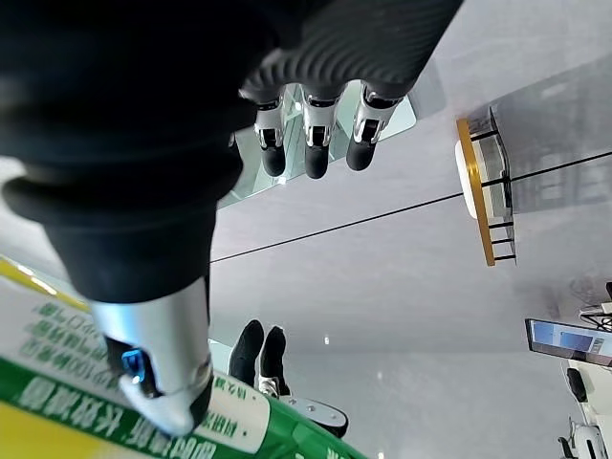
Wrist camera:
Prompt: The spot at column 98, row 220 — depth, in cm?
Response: approximately 6.0 centimeters

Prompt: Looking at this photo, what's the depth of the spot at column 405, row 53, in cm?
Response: approximately 8.7 centimeters

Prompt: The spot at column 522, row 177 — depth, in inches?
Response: approximately 23.0 inches

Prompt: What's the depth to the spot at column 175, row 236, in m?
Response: approximately 0.072 meters

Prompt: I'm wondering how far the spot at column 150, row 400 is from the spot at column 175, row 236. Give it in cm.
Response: approximately 6.5 centimeters

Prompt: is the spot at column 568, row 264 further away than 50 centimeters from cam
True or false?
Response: true

